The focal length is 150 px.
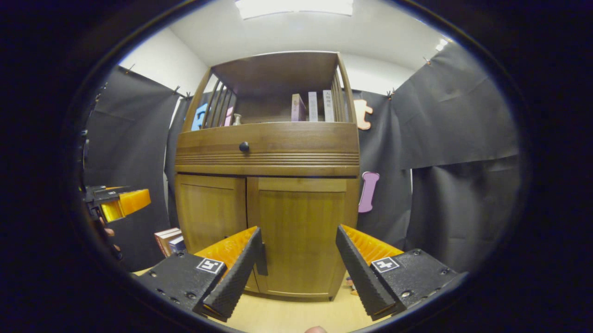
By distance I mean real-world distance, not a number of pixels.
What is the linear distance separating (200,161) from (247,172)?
6.11 inches

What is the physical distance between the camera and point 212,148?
340mm

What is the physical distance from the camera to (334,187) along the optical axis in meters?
0.327

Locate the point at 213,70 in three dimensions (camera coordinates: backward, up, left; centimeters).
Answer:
(-46.4, 53.3, 39.8)

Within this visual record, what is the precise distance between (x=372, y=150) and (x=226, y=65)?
41.42 inches

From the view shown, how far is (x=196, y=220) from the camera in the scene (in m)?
0.345

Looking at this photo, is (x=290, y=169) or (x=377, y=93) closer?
(x=290, y=169)

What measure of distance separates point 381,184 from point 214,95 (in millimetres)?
1212

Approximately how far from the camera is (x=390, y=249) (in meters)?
0.080

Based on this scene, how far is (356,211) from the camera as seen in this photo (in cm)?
32.4

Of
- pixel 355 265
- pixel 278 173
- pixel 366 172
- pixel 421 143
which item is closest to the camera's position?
pixel 355 265

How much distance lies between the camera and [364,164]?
3.095ft

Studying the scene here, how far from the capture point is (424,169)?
649 mm

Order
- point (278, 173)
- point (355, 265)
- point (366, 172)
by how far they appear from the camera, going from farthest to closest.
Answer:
point (366, 172) > point (278, 173) > point (355, 265)

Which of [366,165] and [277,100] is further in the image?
[366,165]

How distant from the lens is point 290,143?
1.089 feet

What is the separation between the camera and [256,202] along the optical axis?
34.1cm

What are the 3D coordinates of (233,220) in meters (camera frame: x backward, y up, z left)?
(-0.337, -0.147, 0.163)

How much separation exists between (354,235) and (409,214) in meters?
1.085

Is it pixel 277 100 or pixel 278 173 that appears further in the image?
pixel 277 100

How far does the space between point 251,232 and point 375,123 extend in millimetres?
1149

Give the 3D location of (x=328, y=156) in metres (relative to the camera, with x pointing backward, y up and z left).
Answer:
(-0.325, 0.035, -0.069)

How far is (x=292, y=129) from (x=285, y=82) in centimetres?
50.3
